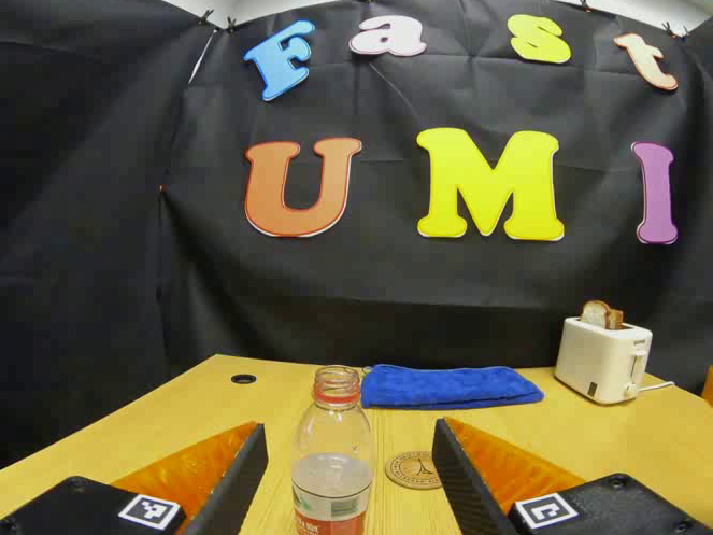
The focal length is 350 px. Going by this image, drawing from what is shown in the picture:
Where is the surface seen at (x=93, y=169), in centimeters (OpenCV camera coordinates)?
(-61.5, -27.3, 60.3)

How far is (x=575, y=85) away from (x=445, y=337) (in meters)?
0.821

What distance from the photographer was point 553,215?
0.666 m

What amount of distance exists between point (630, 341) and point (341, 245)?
62.0 cm

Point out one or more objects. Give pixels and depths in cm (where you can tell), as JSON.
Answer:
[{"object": "wooden table", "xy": [640, 440]}, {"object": "folded blue towel", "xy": [448, 386], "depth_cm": 55.8}, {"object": "round cork coaster", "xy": [416, 469], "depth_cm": 33.9}, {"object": "white toaster", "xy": [602, 358], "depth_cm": 48.2}, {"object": "clear water bottle", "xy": [331, 478]}]

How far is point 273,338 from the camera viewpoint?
78.0 centimetres

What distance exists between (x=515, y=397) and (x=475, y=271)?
11.94 inches

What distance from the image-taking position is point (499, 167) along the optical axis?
2.259ft

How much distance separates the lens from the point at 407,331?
716 mm

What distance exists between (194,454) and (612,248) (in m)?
0.850

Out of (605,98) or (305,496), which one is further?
(605,98)

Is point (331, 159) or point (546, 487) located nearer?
point (546, 487)

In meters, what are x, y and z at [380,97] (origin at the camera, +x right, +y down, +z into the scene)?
(0.057, -0.473, 0.747)

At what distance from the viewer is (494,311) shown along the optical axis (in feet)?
2.229

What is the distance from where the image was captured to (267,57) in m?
0.830

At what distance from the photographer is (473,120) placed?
2.294 feet

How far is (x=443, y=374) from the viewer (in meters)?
0.627

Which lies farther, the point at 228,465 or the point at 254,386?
the point at 254,386
